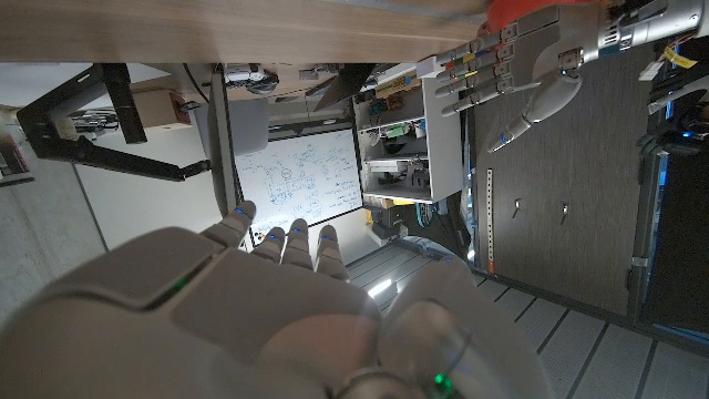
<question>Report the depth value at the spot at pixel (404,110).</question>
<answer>About 2.37 metres.</answer>
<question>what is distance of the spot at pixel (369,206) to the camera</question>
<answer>That's 2.70 metres.</answer>
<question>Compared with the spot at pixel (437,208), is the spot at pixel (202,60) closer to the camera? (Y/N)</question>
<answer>Y.</answer>
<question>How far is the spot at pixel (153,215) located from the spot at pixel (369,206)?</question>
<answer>Somewhere around 1.92 metres.</answer>
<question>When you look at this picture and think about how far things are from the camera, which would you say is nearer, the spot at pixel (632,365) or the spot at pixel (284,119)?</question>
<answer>The spot at pixel (632,365), by the look of it.</answer>
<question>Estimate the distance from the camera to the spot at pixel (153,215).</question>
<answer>The camera is 1.92 metres from the spot at pixel (153,215).</answer>
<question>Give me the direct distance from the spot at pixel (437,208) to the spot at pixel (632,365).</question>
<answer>About 1.40 metres, straight-line.</answer>
